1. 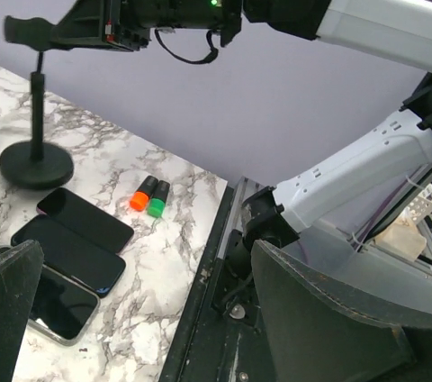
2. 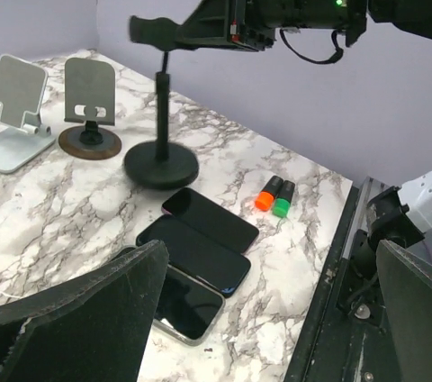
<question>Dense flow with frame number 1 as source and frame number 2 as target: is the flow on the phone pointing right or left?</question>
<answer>right</answer>
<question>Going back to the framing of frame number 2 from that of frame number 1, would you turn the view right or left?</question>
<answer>left</answer>
